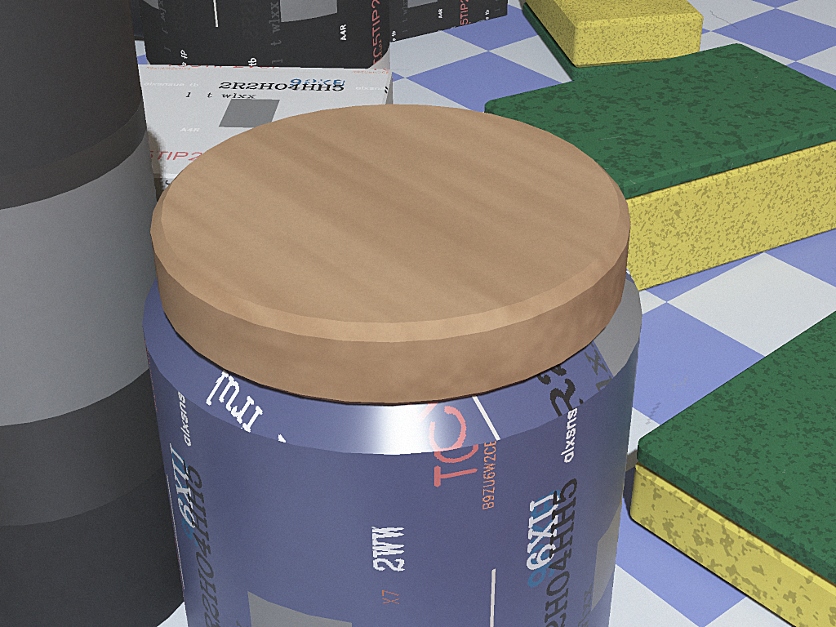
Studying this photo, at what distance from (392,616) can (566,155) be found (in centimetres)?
8.7

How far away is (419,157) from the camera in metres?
0.228

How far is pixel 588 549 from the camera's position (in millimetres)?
223

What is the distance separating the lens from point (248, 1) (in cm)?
40.6

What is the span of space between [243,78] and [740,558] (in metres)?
0.182

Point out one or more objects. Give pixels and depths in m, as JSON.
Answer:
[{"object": "sponge", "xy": [614, 32], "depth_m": 0.519}]

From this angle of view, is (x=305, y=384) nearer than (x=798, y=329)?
Yes

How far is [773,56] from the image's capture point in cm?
55.1

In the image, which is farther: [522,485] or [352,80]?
[352,80]

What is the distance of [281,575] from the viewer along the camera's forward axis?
21.0 centimetres

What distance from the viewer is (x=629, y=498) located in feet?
1.026

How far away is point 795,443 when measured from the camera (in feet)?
0.956

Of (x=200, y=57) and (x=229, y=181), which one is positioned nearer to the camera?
(x=229, y=181)

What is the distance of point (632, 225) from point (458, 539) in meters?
0.192

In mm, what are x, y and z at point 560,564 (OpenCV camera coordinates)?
(24, 43, 217)

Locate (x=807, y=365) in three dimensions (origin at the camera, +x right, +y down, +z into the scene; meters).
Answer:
(0.098, 0.013, 0.317)

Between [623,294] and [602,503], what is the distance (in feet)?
0.120

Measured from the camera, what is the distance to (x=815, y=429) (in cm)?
29.6
